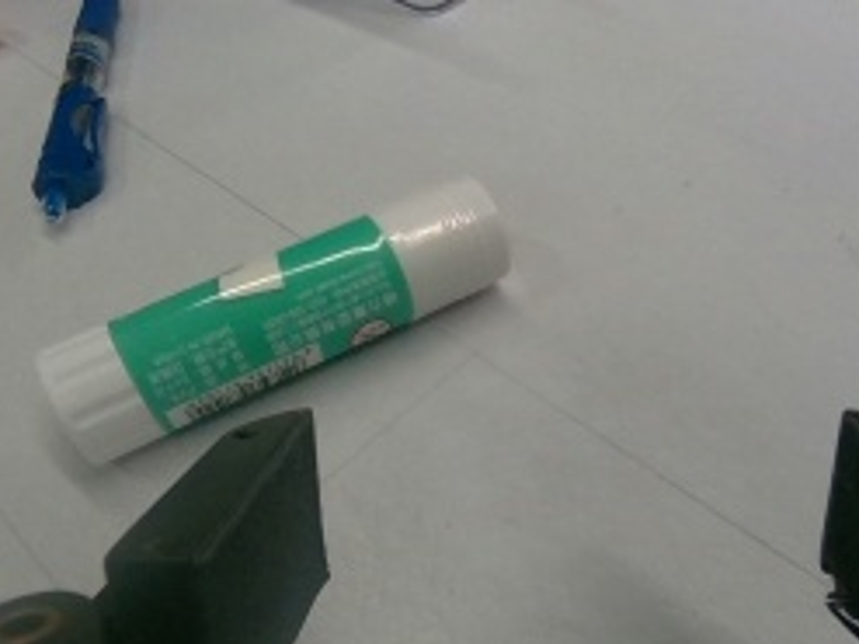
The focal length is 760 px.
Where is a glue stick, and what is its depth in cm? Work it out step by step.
Location: (273, 318)
Opposite edges: (57, 414), (502, 223)
Size in pixels = √((502 - 57)² + (414 - 223)²) = 484 px
Physical size ≈ 9.6 cm
Distance = focal length · physical size / size in pixels = 760 · 9.6 / 484 = 15.1 cm
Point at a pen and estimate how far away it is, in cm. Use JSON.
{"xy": [78, 106], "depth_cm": 22.3}
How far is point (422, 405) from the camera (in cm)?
16.3
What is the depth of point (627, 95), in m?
0.23
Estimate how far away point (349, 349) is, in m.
0.16
